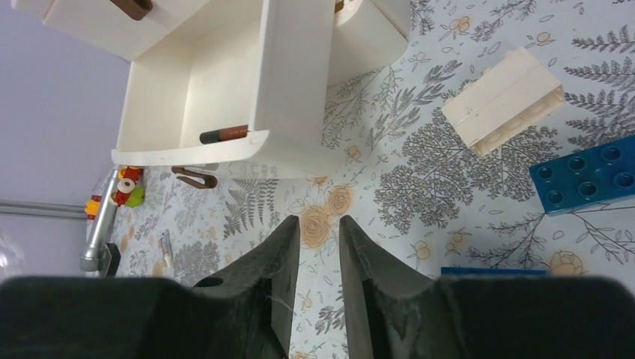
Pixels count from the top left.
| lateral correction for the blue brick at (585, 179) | Right. |
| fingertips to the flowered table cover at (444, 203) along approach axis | 7.0 cm. |
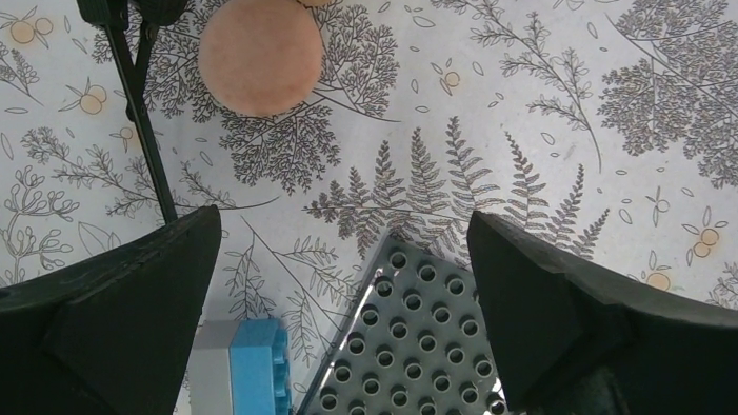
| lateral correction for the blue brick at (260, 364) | Left. |
